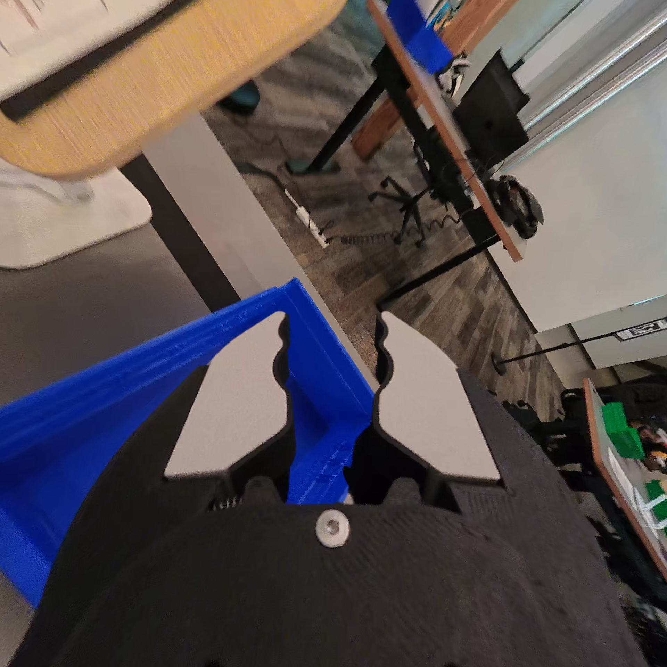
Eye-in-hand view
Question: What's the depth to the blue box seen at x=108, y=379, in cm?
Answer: Roughly 20.7 cm from the viewpoint.

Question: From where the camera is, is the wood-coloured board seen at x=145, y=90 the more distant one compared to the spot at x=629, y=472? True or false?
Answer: false

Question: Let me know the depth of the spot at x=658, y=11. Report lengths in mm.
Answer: It's roughly 2317 mm from the lens.

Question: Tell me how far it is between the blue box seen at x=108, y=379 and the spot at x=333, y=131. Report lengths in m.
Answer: Straight line: 2.702 m.

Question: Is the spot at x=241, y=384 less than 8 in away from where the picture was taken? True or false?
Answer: true

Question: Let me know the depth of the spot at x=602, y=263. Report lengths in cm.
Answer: About 330.9 cm.

